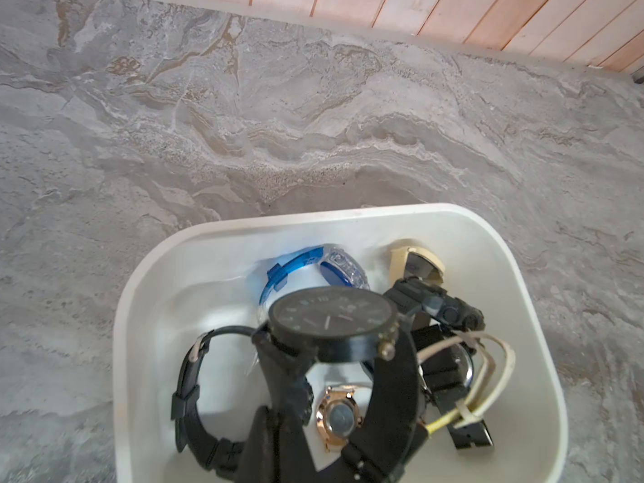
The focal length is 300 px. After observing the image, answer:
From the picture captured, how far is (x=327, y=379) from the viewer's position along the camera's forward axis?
0.210 m

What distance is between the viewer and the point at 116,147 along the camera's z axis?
201 millimetres

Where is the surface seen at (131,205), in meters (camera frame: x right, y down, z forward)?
(-0.132, -0.023, 0.194)

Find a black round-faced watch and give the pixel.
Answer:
(333, 326)

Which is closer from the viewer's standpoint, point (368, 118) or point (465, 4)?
point (368, 118)

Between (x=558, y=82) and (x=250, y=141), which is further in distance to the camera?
(x=558, y=82)

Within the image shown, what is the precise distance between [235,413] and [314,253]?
105 millimetres

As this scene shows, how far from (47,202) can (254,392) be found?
0.580ft

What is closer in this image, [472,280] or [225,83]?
[472,280]

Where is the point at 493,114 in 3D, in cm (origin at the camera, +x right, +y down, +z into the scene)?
(18.3, -13.0, 36.6)

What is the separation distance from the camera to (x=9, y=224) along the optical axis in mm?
163

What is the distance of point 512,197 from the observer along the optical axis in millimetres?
338

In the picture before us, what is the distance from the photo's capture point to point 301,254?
7.62 inches

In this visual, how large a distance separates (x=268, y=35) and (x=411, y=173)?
179 mm

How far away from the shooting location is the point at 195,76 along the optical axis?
0.240 metres

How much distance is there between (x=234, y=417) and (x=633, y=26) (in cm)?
61.9

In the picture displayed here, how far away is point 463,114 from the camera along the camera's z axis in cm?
34.8

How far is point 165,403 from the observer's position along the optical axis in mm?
163
